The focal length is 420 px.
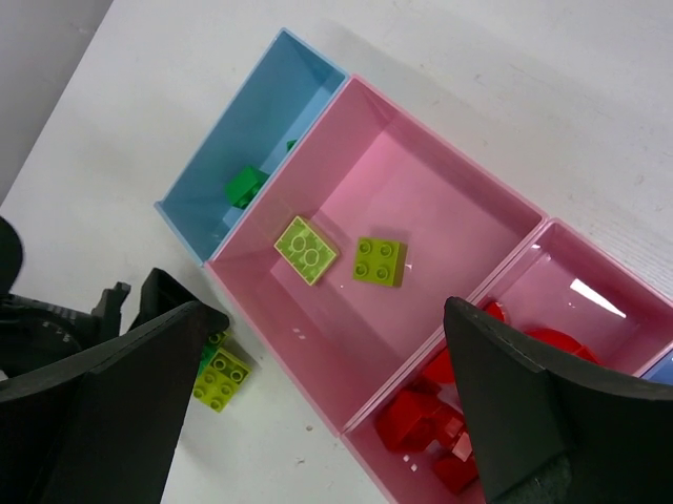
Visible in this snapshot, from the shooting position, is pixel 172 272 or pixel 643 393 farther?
pixel 172 272

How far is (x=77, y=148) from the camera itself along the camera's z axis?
1.660 feet

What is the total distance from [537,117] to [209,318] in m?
0.282

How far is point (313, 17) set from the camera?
370mm

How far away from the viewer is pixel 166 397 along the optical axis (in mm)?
115

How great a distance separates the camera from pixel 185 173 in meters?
0.316

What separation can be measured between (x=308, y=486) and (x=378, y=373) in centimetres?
10.7

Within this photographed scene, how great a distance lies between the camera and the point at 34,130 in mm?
617

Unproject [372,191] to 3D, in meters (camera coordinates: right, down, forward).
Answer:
(0.026, -0.049, 0.320)

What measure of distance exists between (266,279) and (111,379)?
0.245 metres

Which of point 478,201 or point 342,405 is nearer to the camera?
point 342,405

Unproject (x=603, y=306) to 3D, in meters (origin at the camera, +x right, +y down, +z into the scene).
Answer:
(0.157, 0.030, 0.244)

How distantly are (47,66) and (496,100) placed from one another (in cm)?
62.1

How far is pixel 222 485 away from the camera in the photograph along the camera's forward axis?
35.2cm

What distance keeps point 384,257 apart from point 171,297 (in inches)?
6.51

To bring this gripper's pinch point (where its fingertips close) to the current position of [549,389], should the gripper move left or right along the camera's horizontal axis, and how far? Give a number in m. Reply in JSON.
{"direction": "right", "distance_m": 0.044}

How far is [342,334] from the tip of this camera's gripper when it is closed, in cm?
17.4

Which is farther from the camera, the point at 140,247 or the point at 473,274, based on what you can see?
the point at 140,247

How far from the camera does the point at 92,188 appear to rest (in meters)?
0.482

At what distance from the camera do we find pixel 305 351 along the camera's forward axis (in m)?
0.284

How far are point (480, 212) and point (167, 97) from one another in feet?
1.155

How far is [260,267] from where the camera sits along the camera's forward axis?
1.092 feet

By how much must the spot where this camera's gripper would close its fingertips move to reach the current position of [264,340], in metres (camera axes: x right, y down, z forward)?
(-0.042, 0.035, 0.113)

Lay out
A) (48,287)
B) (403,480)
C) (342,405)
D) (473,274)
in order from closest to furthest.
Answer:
1. (403,480)
2. (342,405)
3. (473,274)
4. (48,287)

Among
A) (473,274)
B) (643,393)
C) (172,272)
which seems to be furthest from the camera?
(172,272)

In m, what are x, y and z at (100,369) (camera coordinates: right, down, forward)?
(-0.050, 0.024, 0.086)

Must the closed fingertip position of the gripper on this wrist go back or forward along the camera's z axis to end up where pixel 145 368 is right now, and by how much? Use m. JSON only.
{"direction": "back", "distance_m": 0.046}
